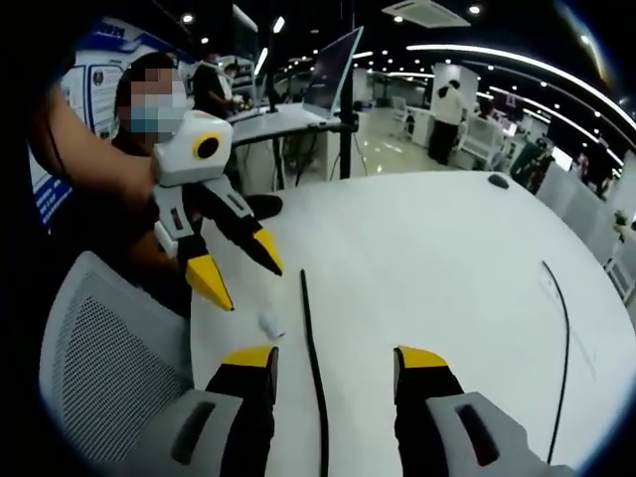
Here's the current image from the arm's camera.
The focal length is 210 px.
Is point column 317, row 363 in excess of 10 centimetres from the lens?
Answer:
Yes.
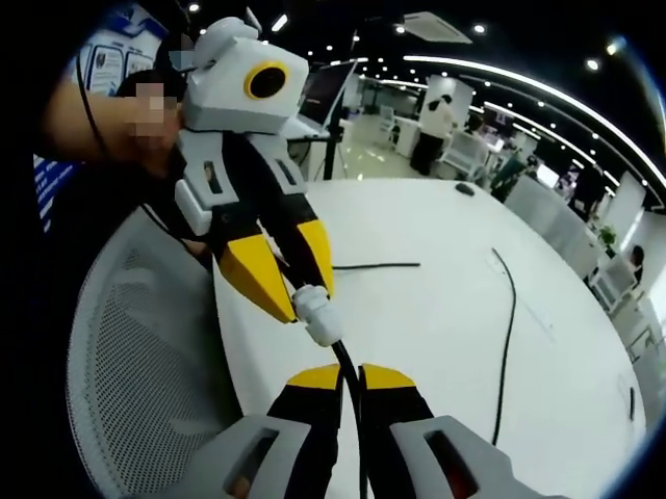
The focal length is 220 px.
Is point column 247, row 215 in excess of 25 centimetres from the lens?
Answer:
No.
